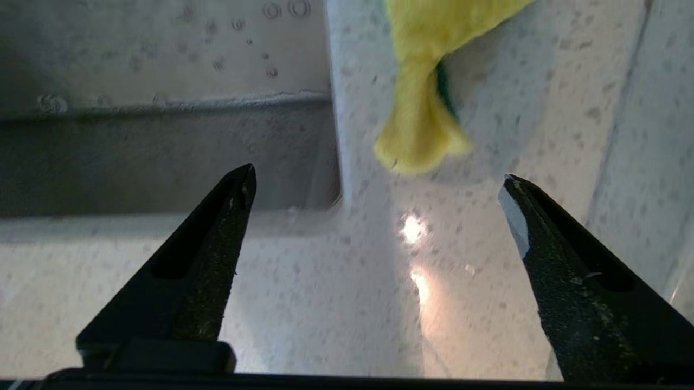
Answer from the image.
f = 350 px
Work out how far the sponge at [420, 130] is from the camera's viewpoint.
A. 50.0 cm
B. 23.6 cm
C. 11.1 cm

C

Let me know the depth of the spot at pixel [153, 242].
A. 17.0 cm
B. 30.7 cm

A

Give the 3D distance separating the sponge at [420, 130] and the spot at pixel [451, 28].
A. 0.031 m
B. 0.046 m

A

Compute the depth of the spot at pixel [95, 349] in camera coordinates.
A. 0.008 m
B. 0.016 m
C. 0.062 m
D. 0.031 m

C

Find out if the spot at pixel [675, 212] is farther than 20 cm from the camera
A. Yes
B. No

B

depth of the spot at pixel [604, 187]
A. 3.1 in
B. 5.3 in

B

